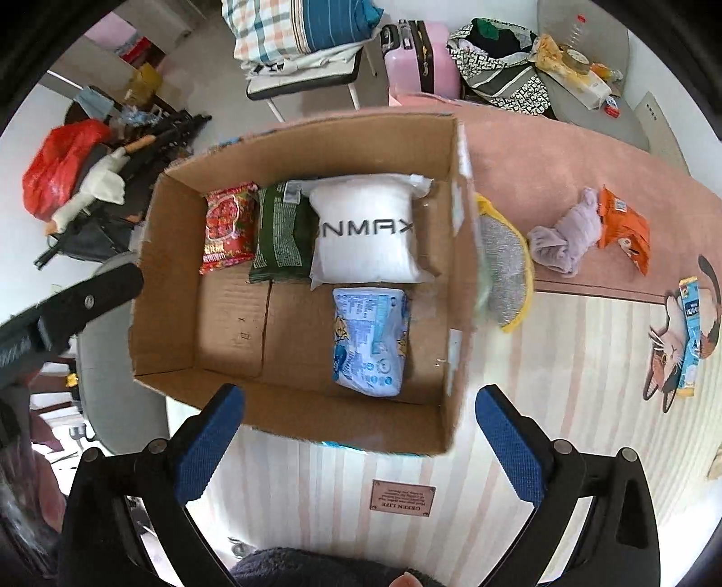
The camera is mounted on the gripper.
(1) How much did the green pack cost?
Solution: The photo doesn't show what it cost, so I can't tell.
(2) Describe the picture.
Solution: A black gripper with blue pads is held over a table where an open cardboard box holds several packages, with more items on the table and chairs around it.
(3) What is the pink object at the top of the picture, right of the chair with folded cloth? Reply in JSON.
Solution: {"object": "suitcase"}
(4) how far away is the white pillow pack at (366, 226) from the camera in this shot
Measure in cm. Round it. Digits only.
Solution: 23
